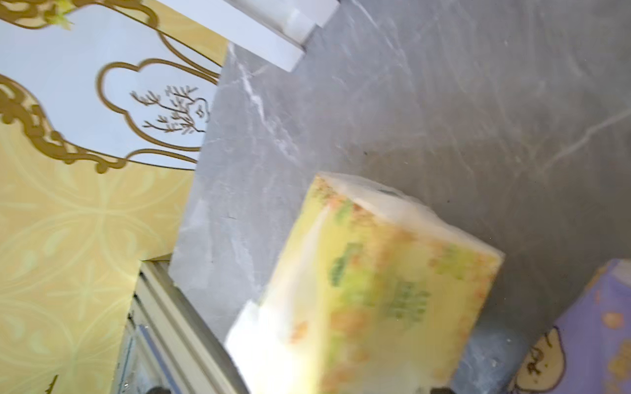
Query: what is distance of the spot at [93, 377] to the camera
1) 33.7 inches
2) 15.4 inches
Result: 2
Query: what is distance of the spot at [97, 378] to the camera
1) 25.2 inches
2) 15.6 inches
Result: 2
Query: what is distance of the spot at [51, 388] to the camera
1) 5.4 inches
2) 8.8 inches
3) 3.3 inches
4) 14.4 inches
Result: 4
